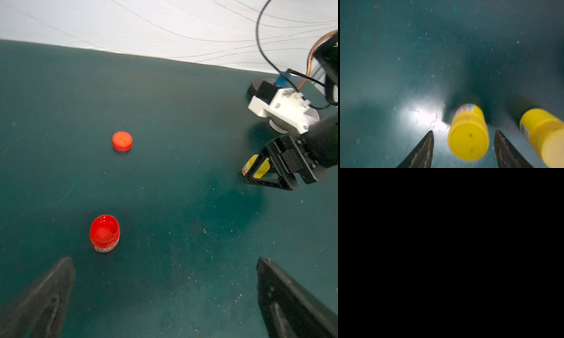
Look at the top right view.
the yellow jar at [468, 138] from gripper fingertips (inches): 1.1
